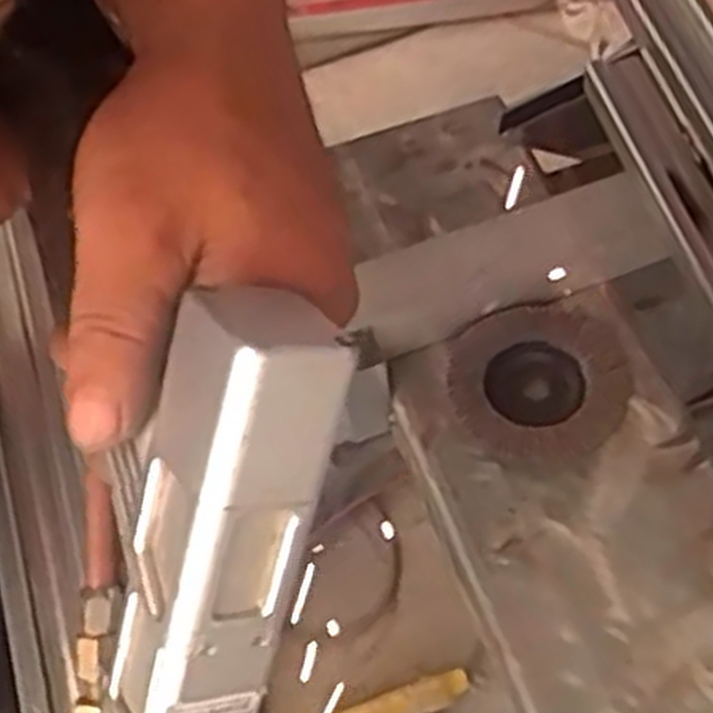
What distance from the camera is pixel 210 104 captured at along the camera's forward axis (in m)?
0.292

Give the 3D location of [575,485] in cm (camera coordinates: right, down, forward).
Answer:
(11.6, 6.8, 56.2)

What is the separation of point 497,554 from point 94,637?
25.5 cm

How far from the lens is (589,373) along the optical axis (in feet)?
1.958

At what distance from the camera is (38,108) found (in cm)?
35.6

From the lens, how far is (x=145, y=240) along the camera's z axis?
0.284m

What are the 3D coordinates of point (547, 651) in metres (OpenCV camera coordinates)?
(0.093, 0.144, 0.516)

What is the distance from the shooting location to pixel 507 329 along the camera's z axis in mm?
616

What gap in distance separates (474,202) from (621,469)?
21.3 centimetres

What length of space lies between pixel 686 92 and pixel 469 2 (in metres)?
1.454

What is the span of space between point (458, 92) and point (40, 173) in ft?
5.235

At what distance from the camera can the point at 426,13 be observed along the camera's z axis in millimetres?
1956

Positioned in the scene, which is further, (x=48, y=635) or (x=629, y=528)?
(x=629, y=528)

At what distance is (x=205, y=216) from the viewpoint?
11.34 inches

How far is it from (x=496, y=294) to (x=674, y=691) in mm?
242

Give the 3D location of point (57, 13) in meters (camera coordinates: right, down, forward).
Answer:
(-0.100, -0.115, 0.383)

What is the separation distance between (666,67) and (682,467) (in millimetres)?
211

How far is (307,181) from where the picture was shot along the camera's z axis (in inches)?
11.99

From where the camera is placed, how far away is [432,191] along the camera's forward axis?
27.58 inches
